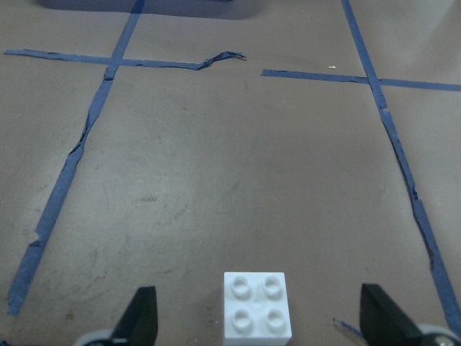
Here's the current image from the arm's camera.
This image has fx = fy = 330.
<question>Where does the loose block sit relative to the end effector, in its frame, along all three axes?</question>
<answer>0.1 centimetres right; 0.6 centimetres down; 0.3 centimetres forward</answer>
